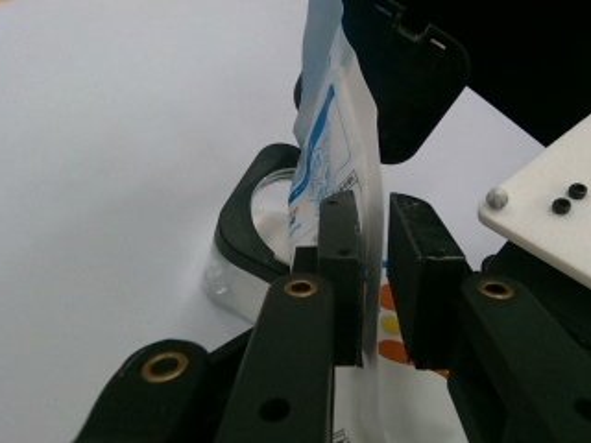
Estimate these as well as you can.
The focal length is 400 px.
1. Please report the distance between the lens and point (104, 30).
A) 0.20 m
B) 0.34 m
B) 0.34 m
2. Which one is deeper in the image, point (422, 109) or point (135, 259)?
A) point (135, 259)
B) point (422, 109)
A) point (135, 259)
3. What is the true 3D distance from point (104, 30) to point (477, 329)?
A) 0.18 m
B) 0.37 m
B) 0.37 m
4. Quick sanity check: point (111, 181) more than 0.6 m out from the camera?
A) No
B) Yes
A) No
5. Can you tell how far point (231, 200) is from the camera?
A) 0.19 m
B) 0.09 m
A) 0.19 m
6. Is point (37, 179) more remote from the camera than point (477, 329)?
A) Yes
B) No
A) Yes
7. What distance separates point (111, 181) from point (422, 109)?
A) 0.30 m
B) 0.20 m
B) 0.20 m
